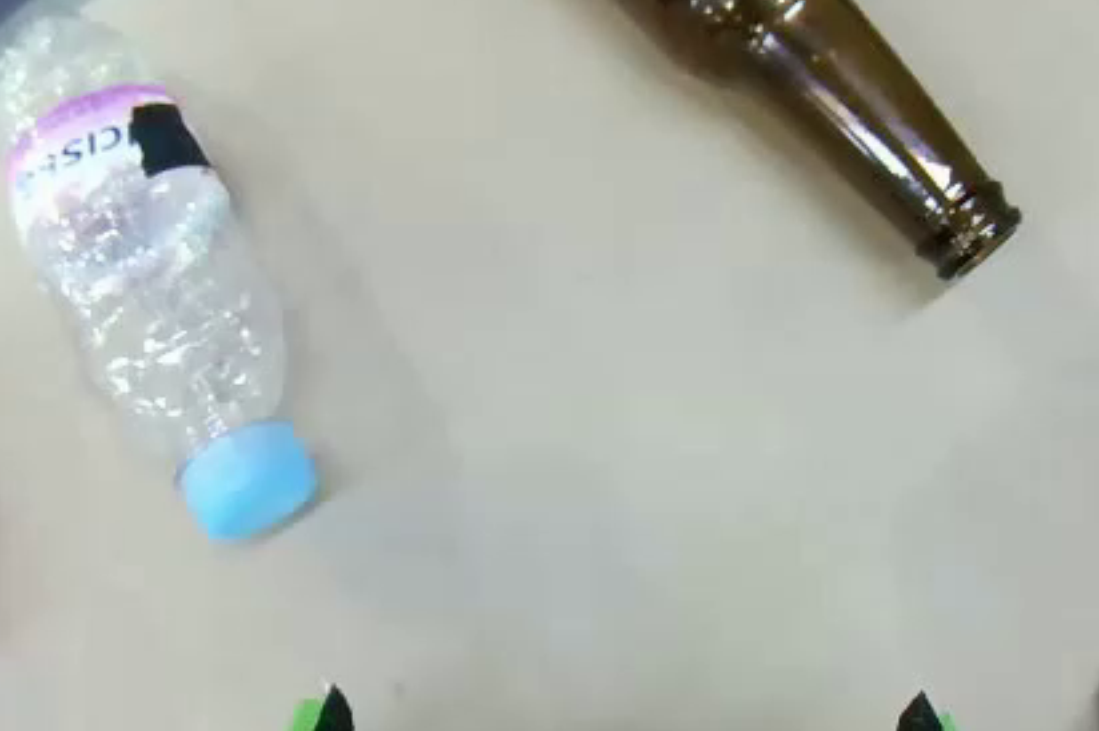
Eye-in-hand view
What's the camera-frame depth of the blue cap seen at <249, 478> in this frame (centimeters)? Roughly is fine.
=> Its depth is about 22 centimeters.
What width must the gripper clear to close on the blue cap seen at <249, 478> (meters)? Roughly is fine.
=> Somewhere near 0.03 meters.
